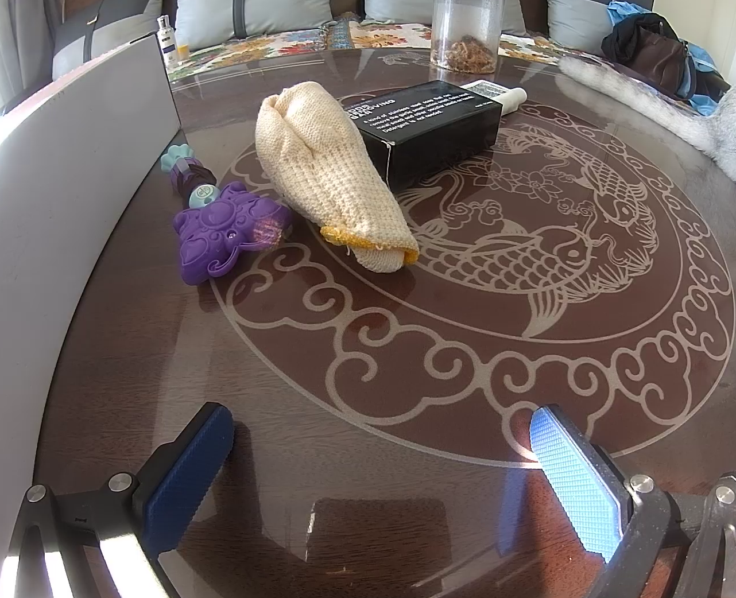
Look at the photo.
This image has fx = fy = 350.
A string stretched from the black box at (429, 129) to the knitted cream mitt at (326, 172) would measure 3 inches.
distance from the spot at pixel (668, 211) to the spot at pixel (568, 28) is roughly 49 inches
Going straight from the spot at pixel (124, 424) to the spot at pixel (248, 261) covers 4 inches.
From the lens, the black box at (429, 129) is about 7 inches away.
